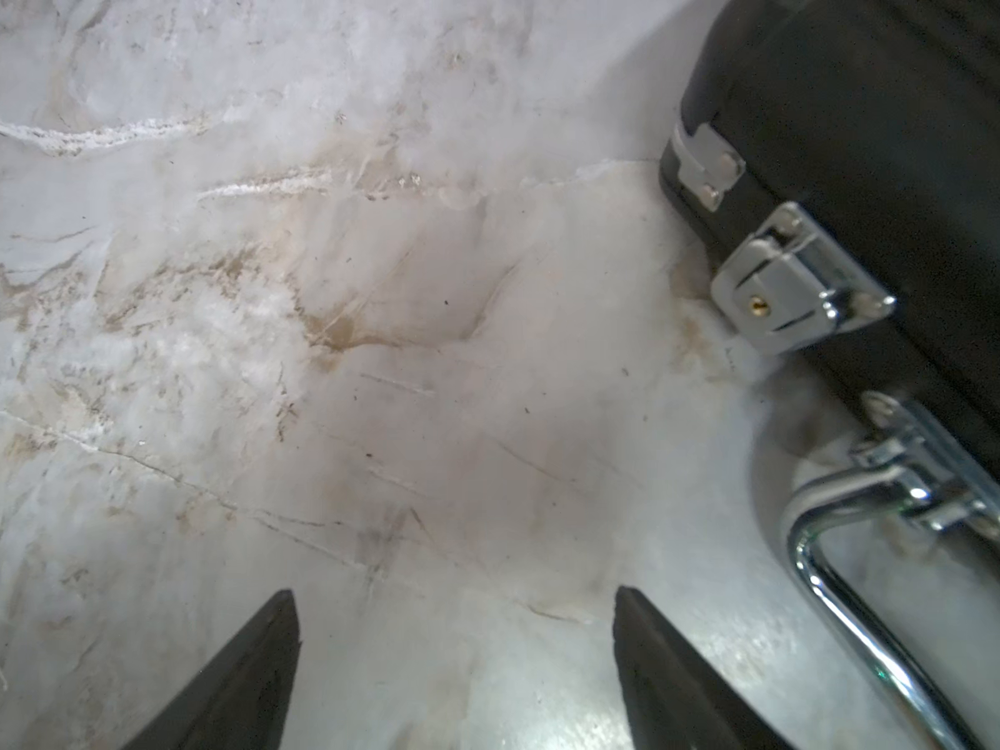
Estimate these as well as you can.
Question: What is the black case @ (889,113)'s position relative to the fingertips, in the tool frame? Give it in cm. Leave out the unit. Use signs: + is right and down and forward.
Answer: [+7.1, -9.3, +1.9]

